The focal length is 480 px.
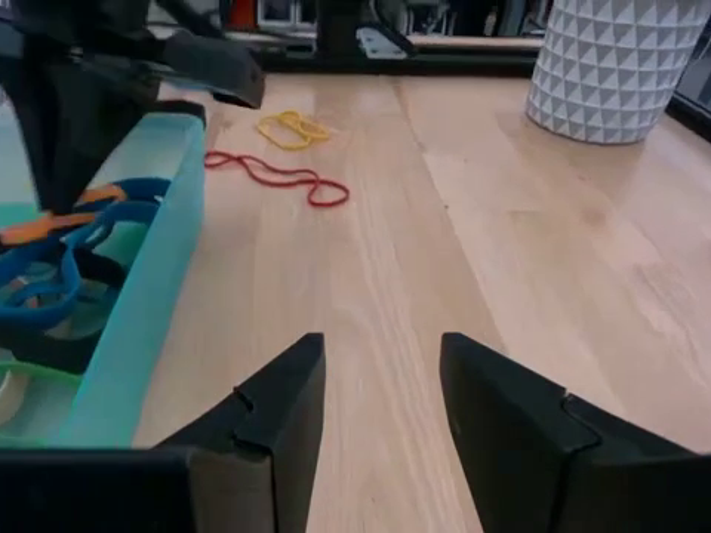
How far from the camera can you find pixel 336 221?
0.349m

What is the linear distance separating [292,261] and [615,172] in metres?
0.308

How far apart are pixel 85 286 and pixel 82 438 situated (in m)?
0.130

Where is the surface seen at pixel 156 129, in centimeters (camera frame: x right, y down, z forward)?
(-13.8, -9.5, 32.6)

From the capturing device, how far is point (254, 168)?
0.402m

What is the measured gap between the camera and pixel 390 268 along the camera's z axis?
311 millimetres

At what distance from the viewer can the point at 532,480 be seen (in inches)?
2.67

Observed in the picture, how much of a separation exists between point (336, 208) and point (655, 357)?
0.727ft

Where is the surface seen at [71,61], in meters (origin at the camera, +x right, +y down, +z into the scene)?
(-0.135, -0.098, 0.222)

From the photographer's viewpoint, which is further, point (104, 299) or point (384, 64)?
point (384, 64)

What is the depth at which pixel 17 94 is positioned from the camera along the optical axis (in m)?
0.219

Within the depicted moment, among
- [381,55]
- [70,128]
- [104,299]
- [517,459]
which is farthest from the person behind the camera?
[381,55]

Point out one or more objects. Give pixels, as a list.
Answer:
- red band (280, 176)
- orange band (67, 222)

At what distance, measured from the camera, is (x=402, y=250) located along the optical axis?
1.069 ft

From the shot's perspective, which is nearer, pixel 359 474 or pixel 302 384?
pixel 302 384

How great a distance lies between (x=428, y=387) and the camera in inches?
9.53

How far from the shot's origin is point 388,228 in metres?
0.345

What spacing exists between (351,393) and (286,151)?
0.259m
